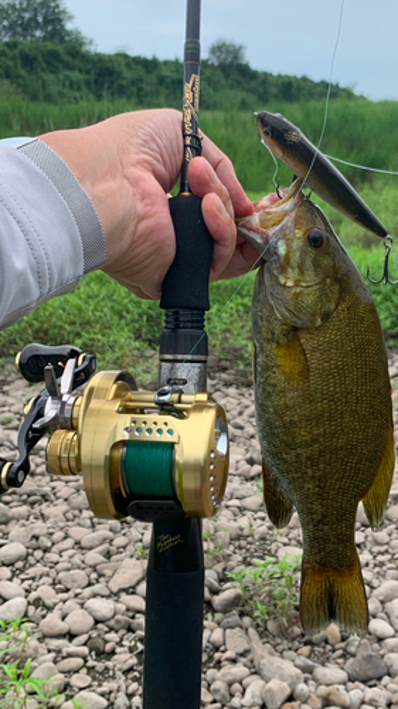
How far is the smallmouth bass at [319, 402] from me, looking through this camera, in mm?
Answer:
452 millimetres.
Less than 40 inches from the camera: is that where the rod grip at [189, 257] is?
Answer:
Yes.
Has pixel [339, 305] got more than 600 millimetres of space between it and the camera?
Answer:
No.
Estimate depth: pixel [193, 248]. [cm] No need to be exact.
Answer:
45 centimetres.
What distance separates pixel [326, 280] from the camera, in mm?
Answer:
465 millimetres.
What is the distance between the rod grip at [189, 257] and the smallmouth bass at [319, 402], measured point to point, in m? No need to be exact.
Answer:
0.09 metres.
